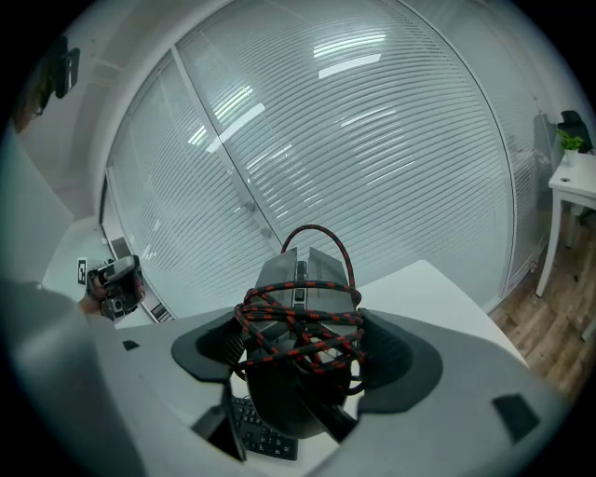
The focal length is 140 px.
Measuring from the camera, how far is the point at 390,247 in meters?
0.43

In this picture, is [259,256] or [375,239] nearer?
[375,239]

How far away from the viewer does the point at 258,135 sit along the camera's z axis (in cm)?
40.1

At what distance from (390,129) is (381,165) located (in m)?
0.13

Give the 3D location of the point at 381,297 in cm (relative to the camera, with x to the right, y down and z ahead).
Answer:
(23.4, 17.0, 34.8)

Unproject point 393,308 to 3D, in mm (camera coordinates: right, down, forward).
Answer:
(239, 179, 294)

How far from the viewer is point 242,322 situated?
0.254ft

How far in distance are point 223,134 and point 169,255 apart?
2.311 feet

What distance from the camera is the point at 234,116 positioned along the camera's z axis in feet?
1.27

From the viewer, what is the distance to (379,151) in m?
0.36

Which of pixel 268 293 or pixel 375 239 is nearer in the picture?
pixel 268 293

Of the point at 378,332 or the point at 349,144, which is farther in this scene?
the point at 349,144

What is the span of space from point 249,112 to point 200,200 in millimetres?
387

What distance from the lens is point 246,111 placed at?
1.243ft

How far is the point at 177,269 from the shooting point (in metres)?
0.65

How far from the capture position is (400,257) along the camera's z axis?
1.417 feet

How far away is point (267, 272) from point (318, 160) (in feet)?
1.32
